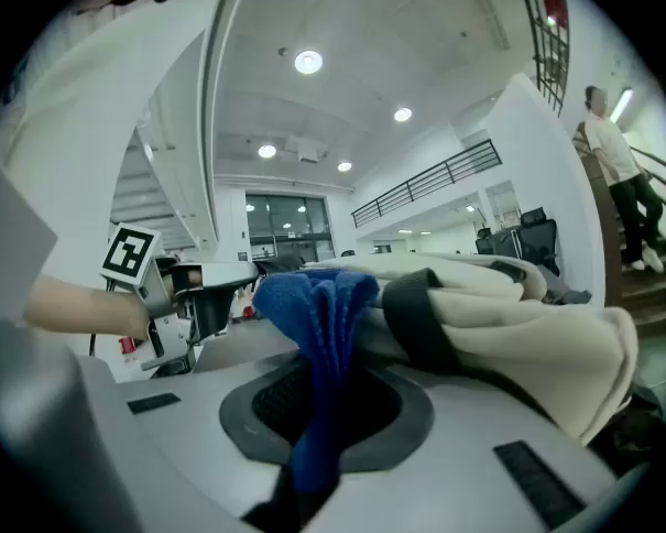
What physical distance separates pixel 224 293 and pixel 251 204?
646.8cm

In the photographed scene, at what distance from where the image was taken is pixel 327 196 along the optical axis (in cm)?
694.6

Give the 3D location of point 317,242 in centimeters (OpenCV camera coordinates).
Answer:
(-63.1, -97.4, 673.4)

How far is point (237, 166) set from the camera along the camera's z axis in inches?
189.24

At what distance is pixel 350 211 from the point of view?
24.346 ft

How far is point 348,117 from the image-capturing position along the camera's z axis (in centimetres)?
424.4

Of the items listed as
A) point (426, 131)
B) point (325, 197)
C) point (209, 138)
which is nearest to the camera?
point (209, 138)

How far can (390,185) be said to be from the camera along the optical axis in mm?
5809

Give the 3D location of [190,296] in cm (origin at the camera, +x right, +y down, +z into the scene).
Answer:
(-18.4, 3.9, 17.4)

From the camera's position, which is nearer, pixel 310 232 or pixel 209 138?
pixel 209 138

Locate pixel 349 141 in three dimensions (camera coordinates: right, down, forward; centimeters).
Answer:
(61.7, -462.9, 526.3)

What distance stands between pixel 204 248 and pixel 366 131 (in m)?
6.623

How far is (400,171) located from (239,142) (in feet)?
18.703

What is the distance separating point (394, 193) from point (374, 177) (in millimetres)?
1317

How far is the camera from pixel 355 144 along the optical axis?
213.45 inches

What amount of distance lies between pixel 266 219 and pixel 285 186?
4.983 feet

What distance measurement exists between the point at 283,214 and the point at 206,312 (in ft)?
21.521

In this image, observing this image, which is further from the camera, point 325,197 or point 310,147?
point 325,197

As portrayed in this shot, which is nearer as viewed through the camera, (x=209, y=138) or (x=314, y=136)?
(x=209, y=138)

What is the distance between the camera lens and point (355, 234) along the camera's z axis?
733.6 cm

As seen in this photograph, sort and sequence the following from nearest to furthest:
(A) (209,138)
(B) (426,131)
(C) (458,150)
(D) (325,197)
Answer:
(A) (209,138)
(C) (458,150)
(B) (426,131)
(D) (325,197)

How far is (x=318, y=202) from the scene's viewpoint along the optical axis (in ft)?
23.146

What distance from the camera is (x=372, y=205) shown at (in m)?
6.570
